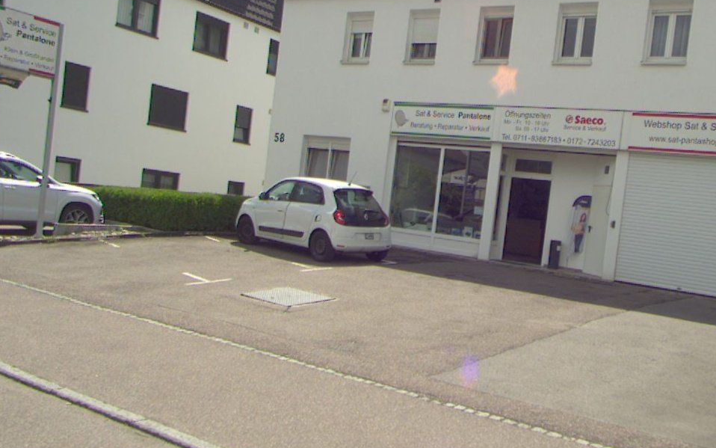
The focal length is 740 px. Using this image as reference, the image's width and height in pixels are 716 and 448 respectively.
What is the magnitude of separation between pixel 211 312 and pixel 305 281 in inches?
115

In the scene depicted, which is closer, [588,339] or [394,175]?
[588,339]

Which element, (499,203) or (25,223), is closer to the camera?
(25,223)

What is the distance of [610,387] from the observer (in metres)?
6.79

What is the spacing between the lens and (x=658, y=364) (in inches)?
308

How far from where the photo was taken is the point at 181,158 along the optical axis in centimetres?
2727

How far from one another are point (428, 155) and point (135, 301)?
12.1 meters

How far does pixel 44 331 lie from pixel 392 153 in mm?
12588

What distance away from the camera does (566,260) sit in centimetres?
1707

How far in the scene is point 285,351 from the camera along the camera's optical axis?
7597 millimetres

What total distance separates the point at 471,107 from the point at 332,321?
9.99 m

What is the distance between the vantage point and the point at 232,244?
16562 millimetres

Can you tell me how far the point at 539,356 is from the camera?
7.91m

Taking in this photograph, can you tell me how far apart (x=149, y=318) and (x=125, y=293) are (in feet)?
5.52

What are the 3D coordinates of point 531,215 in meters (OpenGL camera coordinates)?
(6.08, 0.27, -25.27)

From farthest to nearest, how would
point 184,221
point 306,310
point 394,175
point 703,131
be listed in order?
point 394,175, point 184,221, point 703,131, point 306,310

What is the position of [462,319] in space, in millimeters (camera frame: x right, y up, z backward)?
(1413, -1242, -9801)

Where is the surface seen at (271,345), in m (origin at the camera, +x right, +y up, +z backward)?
(-0.87, -1.22, -7.78)

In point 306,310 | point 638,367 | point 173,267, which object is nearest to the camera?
point 638,367

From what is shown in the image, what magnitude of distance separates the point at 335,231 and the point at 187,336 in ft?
20.9

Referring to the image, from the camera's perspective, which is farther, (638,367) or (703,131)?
(703,131)

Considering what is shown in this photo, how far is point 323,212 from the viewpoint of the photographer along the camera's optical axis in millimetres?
14518

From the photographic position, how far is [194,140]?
90.7 ft
